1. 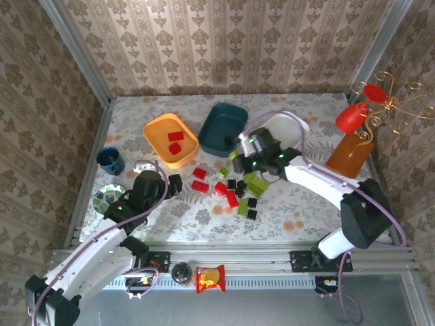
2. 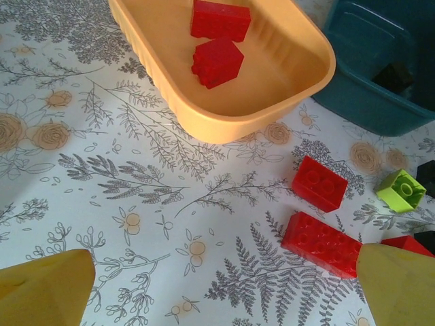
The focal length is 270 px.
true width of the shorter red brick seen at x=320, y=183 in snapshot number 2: 5 cm.
